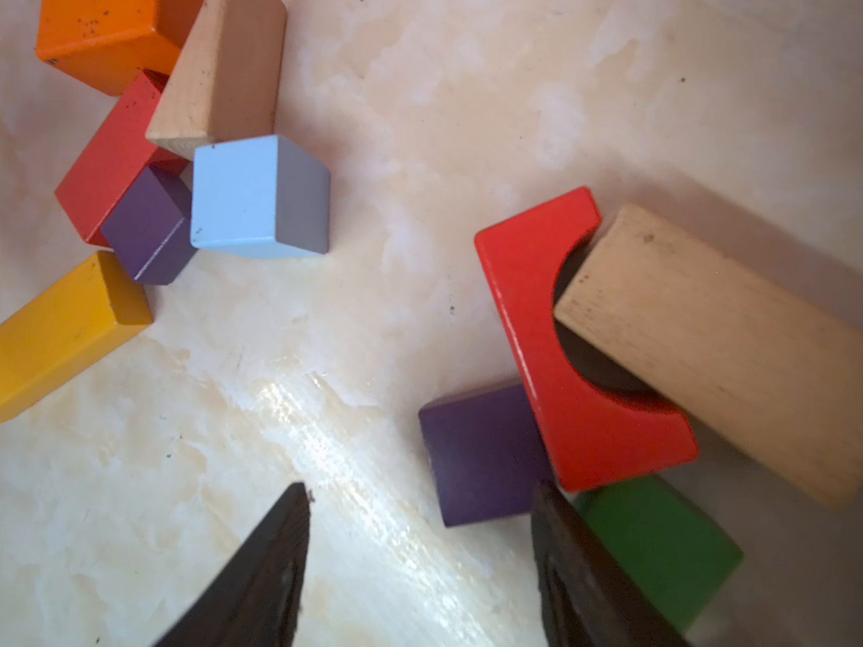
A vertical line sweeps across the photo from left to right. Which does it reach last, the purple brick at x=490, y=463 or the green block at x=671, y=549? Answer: the green block
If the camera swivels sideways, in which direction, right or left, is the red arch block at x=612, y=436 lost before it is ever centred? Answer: left
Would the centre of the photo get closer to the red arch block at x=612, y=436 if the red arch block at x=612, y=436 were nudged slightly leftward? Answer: yes
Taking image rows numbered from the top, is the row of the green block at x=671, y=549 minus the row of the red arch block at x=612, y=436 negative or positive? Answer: positive
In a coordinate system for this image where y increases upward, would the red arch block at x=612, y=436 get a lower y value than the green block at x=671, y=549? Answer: no
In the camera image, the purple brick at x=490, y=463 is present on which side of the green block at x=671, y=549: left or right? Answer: left
